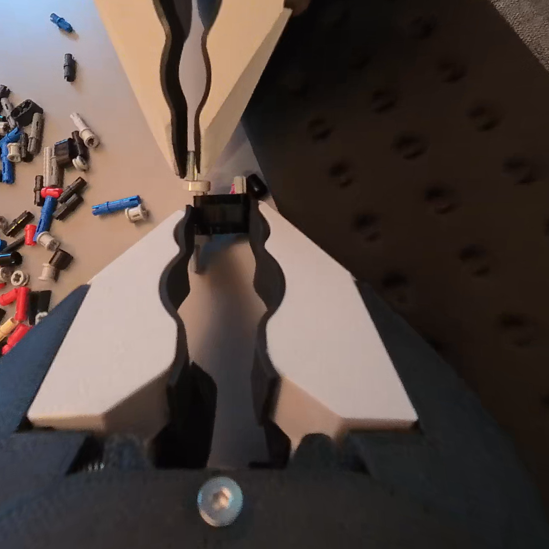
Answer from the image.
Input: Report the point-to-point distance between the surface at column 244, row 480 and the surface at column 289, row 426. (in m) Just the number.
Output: 0.023
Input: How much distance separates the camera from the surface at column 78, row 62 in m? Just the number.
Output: 0.184
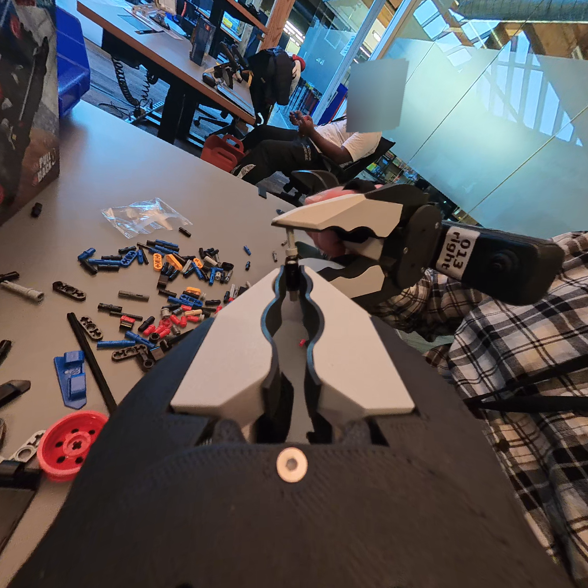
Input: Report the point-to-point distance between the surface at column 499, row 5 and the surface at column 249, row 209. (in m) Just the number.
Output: 4.345
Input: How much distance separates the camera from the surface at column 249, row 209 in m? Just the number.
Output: 0.462
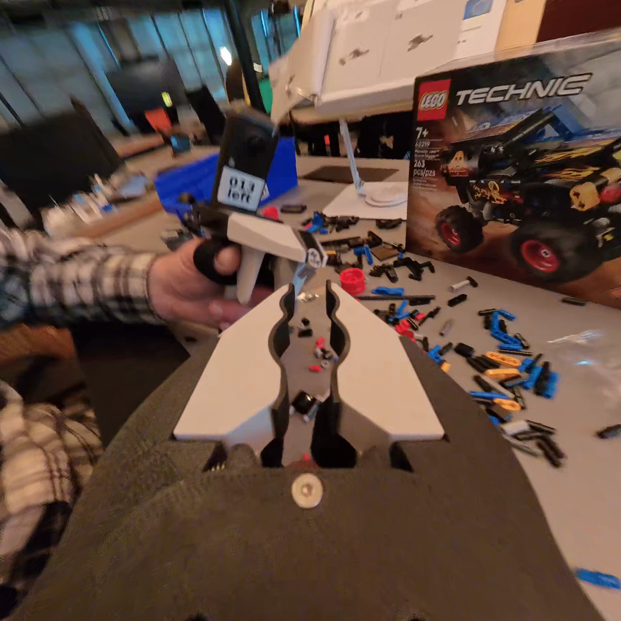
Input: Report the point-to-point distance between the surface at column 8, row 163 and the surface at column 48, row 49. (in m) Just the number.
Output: 5.786
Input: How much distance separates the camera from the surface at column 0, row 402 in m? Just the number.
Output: 0.209
